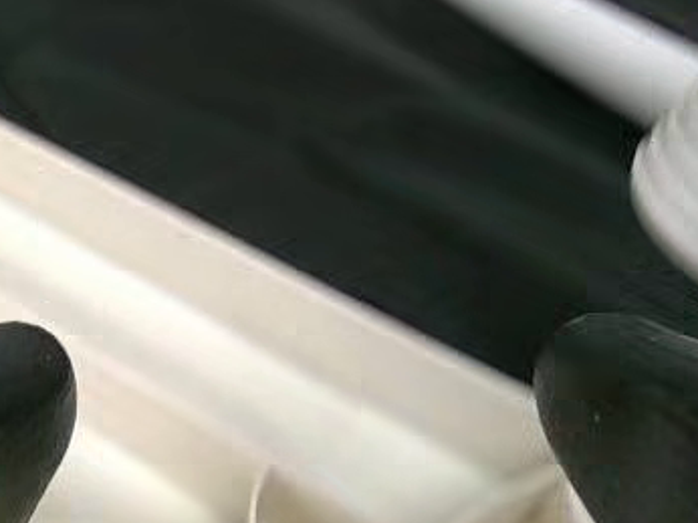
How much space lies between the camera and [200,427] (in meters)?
0.199

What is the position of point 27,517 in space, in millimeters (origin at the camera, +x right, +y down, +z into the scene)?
(-36, 28, 86)

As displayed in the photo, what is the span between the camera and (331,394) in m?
0.239

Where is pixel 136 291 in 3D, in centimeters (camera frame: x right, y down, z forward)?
(-6.7, 0.9, 25.0)

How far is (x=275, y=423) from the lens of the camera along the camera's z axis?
21.8cm

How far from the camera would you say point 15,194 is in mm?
268

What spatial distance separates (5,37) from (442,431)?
290 millimetres

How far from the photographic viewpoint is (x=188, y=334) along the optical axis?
237mm

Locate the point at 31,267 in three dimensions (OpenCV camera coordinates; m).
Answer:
(-0.099, 0.002, 0.245)

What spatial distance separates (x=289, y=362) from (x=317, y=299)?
2.0 cm

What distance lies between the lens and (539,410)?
106 millimetres

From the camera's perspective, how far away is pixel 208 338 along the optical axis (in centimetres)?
23.9

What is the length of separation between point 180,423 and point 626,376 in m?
0.134

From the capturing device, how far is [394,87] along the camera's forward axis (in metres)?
0.389

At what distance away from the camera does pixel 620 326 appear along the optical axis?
0.321 ft

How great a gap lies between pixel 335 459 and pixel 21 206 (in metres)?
0.137

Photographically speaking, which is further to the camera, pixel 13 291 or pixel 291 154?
pixel 291 154

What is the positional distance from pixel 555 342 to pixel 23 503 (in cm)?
6.4
